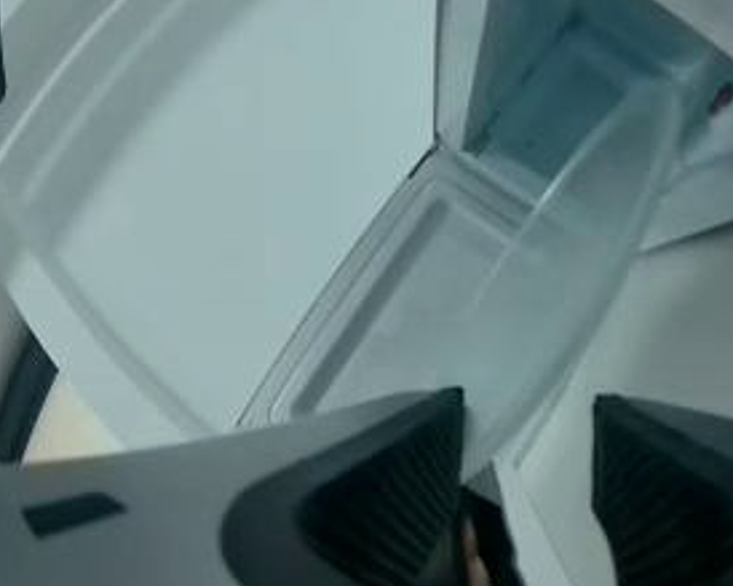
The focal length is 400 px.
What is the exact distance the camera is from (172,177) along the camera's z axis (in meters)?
0.753

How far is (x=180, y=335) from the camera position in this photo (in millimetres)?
733

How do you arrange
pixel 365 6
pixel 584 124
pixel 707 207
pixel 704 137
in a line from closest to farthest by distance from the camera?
1. pixel 707 207
2. pixel 704 137
3. pixel 584 124
4. pixel 365 6

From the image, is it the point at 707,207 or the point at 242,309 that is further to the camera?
the point at 242,309

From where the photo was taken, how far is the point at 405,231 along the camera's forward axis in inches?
15.78

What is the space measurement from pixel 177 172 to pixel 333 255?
342 mm

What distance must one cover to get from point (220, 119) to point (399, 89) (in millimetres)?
339

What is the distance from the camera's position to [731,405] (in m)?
0.151

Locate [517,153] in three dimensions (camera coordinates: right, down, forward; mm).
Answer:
(151, -143, 382)

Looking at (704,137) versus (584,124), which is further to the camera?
(584,124)

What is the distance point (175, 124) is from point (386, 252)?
1.960 feet

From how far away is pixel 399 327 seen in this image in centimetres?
41.0

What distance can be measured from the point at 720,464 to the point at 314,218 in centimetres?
66.4

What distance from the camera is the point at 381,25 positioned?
677 mm

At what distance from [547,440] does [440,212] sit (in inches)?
9.70

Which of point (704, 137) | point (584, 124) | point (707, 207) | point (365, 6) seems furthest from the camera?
point (365, 6)

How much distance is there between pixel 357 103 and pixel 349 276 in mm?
411

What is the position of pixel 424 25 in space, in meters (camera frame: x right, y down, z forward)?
(0.076, -0.495, 0.657)

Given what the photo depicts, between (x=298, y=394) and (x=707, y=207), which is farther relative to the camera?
(x=298, y=394)

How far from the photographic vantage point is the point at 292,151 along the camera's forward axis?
0.700 m

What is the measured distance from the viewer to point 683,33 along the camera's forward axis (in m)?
0.287

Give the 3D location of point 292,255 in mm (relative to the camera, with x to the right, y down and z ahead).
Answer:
(-120, -58, 691)

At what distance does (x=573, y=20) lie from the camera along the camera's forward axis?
372 mm
